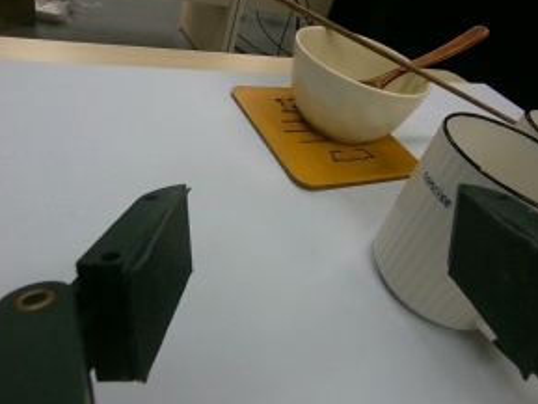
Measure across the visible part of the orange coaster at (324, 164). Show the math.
True size ~ 12.9 cm
Edges: (244, 113), (385, 180)
Size in the image = sqrt((385 - 244)**2 + (180 - 113)**2) = 156 px
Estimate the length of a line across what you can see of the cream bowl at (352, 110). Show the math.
True size ~ 10.0 cm
Edges: (293, 64), (403, 122)
Size in the image = sqrt((403 - 293)**2 + (122 - 64)**2) = 124 px
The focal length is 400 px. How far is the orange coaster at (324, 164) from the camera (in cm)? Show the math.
Distance = focal length * true size / size in the image = 400 * 12.9 / 156 = 33.1 cm
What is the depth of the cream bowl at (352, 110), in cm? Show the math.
Distance = focal length * true size / size in the image = 400 * 10.0 / 124 = 32.3 cm
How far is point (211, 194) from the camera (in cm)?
25.6
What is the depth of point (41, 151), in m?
0.24
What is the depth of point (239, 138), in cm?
31.4
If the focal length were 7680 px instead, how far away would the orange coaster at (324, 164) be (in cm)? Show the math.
Distance = focal length * true size / size in the image = 7680 * 12.9 / 156 = 635.1 cm
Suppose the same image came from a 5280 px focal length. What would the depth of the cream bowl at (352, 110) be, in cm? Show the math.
Distance = focal length * true size / size in the image = 5280 * 10.0 / 124 = 425.8 cm
